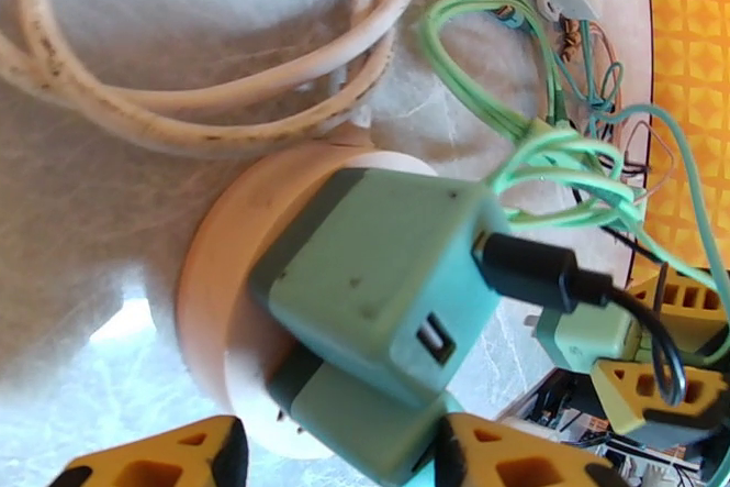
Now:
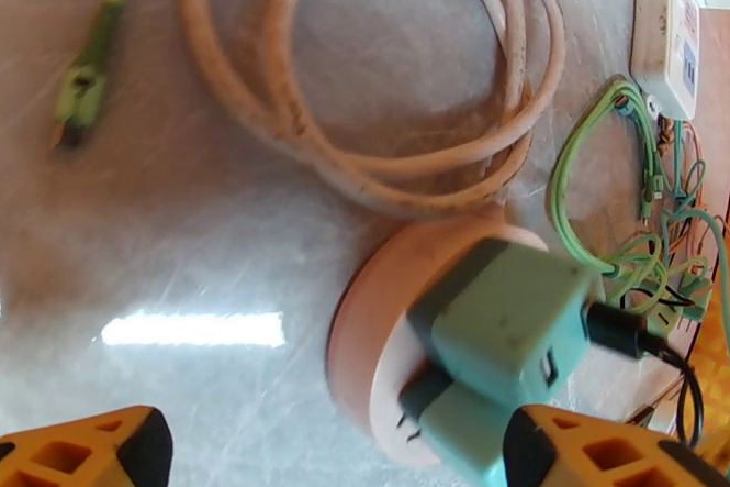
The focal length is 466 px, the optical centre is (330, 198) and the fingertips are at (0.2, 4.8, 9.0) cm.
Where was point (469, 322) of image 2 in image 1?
[313, 286]
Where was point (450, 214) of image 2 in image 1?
[284, 146]
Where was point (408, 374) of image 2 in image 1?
[272, 356]
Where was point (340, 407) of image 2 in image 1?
[213, 402]
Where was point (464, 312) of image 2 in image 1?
[306, 274]
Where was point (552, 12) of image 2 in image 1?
out of view
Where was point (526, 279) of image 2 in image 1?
[387, 217]
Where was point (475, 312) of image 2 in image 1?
[320, 272]
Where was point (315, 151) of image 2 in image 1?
[78, 93]
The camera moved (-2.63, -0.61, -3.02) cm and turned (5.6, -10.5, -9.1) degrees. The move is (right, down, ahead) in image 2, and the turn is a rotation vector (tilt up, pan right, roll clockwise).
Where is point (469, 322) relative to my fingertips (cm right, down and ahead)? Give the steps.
Same point in image 1: (313, 286)
Lens distortion: too large to triangulate
Estimated depth ~ 11.3 cm
Right of the camera ~ 3.6 cm
Down from the camera ~ 3.2 cm
Offset = (right, down, depth) - fingertips = (3.6, 3.2, 11.3) - (0.2, 4.8, 9.0) = (3.4, -1.6, 2.3) cm
Between the fingers? no
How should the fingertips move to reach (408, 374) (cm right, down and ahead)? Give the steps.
Same point in image 1: (272, 356)
Lens distortion: too large to triangulate
Estimated depth ~ 13.8 cm
Right of the camera ~ 2.5 cm
Down from the camera ~ 5.6 cm
Offset = (right, down, depth) - fingertips = (2.5, 5.6, 13.8) - (0.2, 4.8, 9.0) = (2.3, 0.8, 4.8) cm
Between the fingers? no
